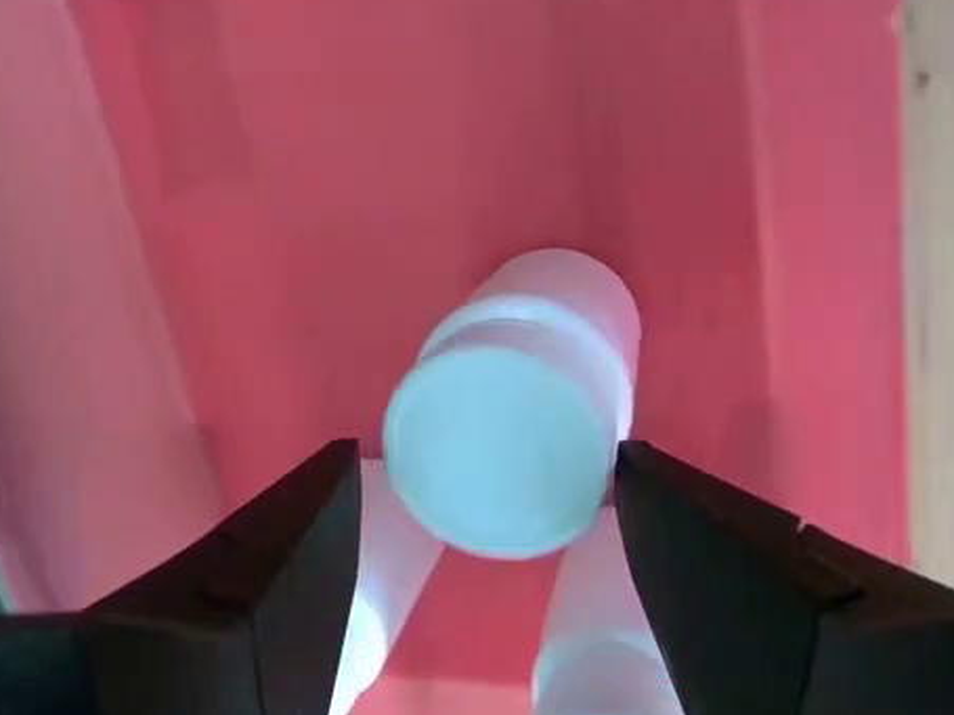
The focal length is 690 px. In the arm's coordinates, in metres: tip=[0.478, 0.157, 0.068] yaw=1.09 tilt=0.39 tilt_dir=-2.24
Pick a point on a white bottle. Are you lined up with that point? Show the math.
White bottle: at (510, 416)
Spot straight below the gripper: (495, 464)
Error right in the picture ≈ 0.003 m
Error up in the picture ≈ 0.011 m
Picture right, in the arm's axes = (cos(yaw), sin(yaw)) = (cos(1.09), sin(1.09)) = (0.462, 0.887)
Picture up, in the arm's axes = (-sin(yaw), cos(yaw)) = (-0.887, 0.462)
Move = error right * picture right + error up * picture up = 0.003 * (0.462, 0.887) + 0.011 * (-0.887, 0.462) = (-0.008, 0.008) m
Target = tip + move = (0.478, 0.157) + (-0.008, 0.008) = (0.470, 0.165) m
Length of the move = sqrt((-0.008)^2 + 0.008^2) = 0.011 m
Lined up (within 0.02 m)? 0.011 < 0.02, so yes
